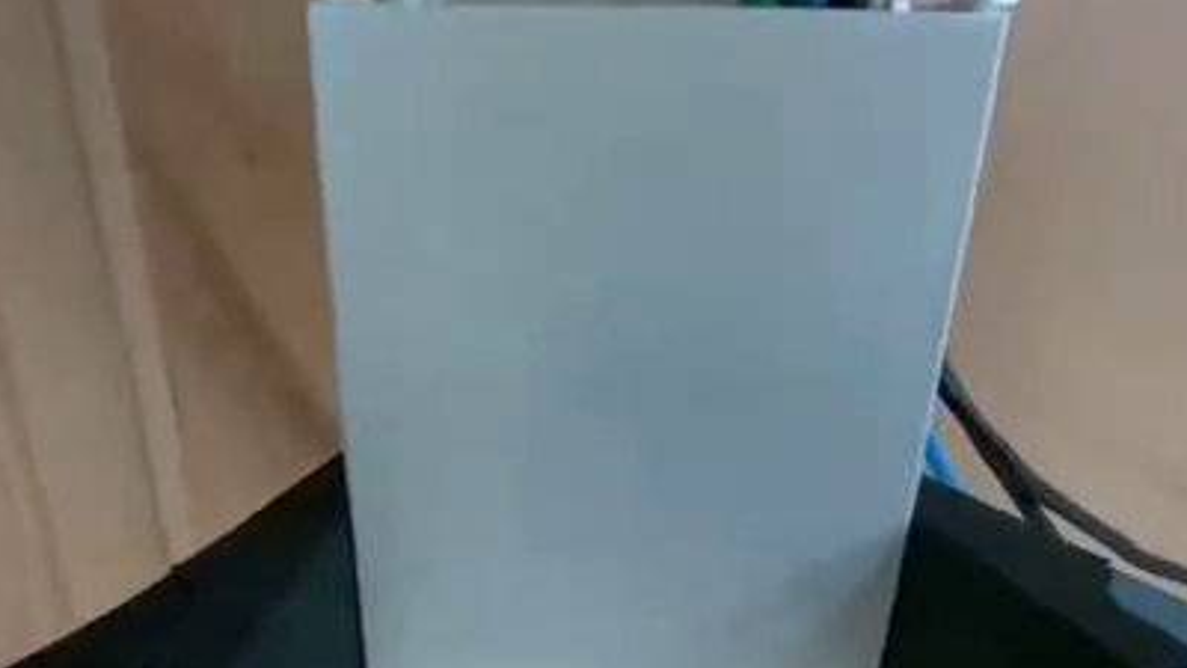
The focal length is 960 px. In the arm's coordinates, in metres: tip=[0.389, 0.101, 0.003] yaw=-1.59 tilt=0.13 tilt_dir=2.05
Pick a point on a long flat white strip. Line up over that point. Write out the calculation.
Long flat white strip: at (633, 440)
Going straight down, the gripper lands at: (634, 495)
Error right in the image ≈ 0.000 m
Error up in the image ≈ 0.021 m
Image right, in the arm's axes = (cos(yaw), sin(yaw)) = (cos(-1.59), sin(-1.59)) = (-0.019, -1.000)
Image up, in the arm's axes = (-sin(yaw), cos(yaw)) = (1.000, -0.019)
Move = error right · image right + error up · image up = 0.000 · (-0.019, -1.000) + 0.021 · (1.000, -0.019) = (0.021, 0.000) m
New position = tip + move = (0.389, 0.101) + (0.021, 0.000) = (0.410, 0.101) m
Length of the move = √(0.021² + 0.000²) = 0.021 m
Lined up already (within 0.02 m)? 0.021 ≥ 0.02, so no
